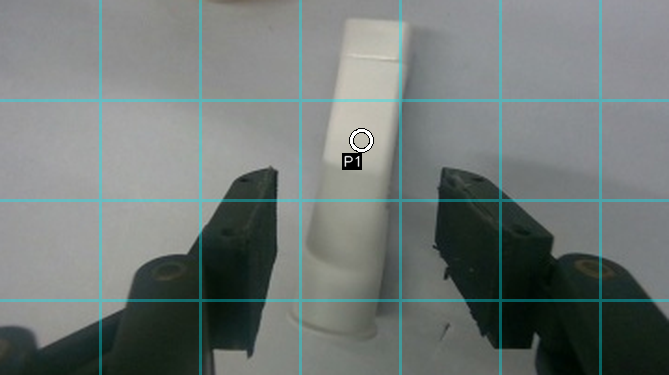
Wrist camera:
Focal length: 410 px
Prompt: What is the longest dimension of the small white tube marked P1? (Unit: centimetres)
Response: Approximately 8.6cm.

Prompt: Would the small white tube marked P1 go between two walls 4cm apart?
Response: Yep.

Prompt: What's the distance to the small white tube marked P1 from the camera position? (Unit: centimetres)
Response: Roughly 11.2cm from the viewpoint.

